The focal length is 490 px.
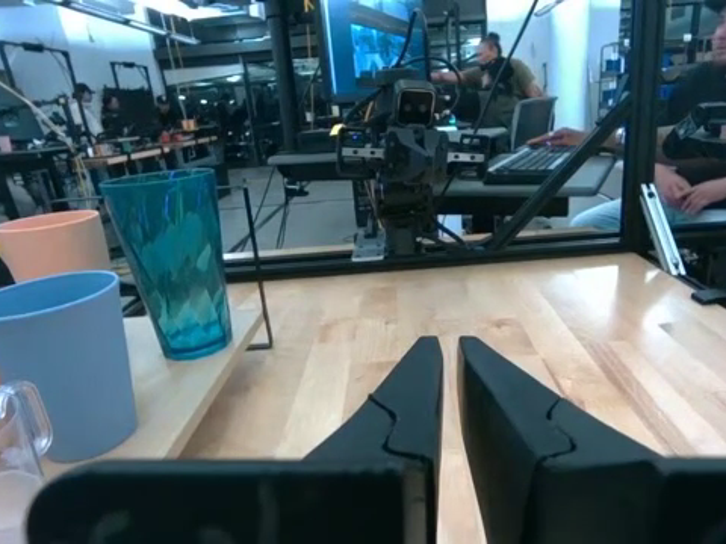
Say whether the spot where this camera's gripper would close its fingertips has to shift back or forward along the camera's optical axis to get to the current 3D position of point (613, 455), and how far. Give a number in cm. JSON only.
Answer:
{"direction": "back", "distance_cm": 5.3}

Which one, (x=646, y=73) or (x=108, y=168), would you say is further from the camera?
(x=108, y=168)

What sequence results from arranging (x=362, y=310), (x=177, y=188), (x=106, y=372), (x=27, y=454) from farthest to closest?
1. (x=362, y=310)
2. (x=177, y=188)
3. (x=106, y=372)
4. (x=27, y=454)

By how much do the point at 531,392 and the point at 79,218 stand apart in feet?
1.559

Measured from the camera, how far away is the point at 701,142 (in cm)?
79.0

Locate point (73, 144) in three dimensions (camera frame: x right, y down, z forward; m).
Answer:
(-2.237, -0.992, 3.992)

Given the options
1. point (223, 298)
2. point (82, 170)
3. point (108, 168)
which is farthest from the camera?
point (108, 168)

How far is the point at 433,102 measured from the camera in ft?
1.918

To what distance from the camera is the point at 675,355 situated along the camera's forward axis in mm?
435

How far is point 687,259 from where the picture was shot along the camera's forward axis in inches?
28.53

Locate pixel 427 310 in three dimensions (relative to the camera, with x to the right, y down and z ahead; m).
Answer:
(0.081, 0.048, 0.602)

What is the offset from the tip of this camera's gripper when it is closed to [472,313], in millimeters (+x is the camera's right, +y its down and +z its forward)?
(113, 30, 473)

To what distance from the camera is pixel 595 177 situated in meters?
0.876

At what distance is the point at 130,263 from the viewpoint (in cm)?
42.3

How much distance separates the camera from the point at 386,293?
0.673 m

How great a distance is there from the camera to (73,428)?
314 millimetres

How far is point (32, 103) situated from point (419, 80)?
4.320 m

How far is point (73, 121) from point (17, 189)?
26.38 inches

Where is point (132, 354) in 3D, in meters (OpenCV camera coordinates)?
(-0.211, 0.076, 0.467)

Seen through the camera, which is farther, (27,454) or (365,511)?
(27,454)

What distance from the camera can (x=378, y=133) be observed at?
2.016 ft

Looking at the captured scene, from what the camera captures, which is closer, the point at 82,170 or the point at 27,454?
the point at 27,454

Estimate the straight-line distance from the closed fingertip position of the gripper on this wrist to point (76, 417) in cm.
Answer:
29.1

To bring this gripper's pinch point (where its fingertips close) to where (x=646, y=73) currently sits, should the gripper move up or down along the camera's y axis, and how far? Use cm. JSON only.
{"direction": "up", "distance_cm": 29.8}

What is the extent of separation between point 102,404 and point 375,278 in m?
0.456

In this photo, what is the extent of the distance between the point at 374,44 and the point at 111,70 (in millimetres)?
3998

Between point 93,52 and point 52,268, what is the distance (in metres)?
4.755
